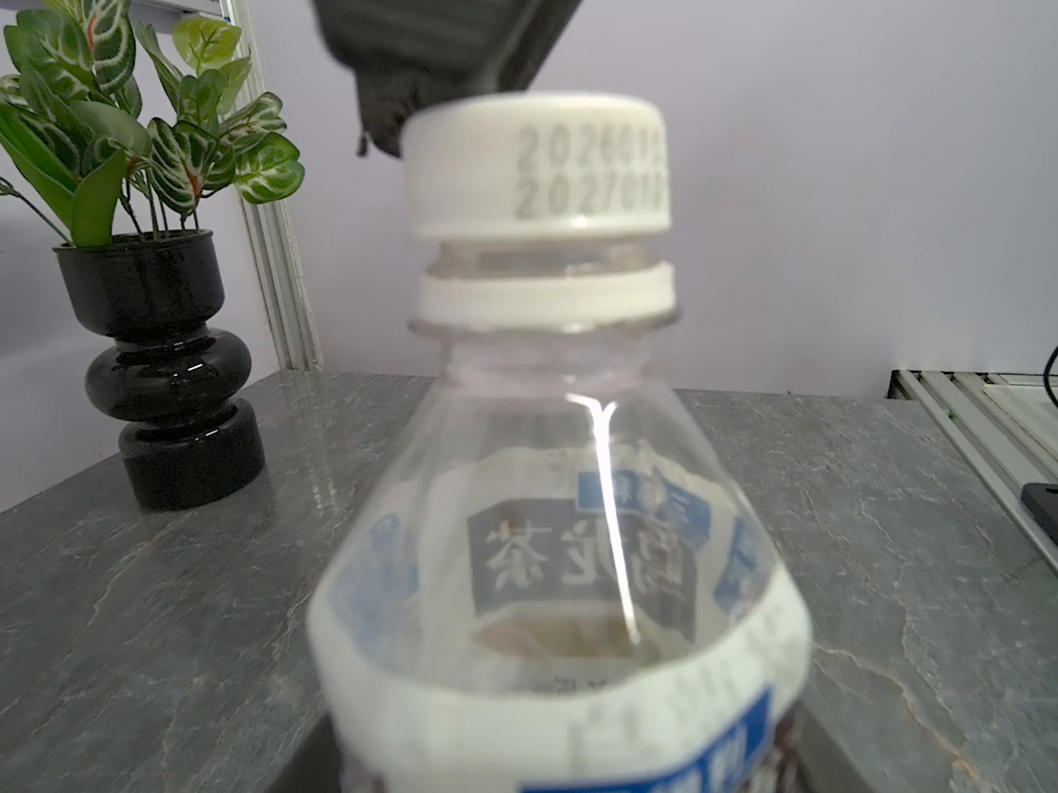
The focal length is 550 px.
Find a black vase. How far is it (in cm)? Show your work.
Location: (146, 293)
Opposite edges: (138, 237), (197, 504)
Size in the image = sqrt((197 - 138)^2 + (504 - 237)^2) = 273 px
Actual size: about 18.0 cm
Depth = focal length * actual size / size in the image = 550 * 18.0 / 273 = 36.3 cm
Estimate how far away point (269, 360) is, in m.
0.702
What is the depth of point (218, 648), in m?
0.283
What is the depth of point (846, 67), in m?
0.502
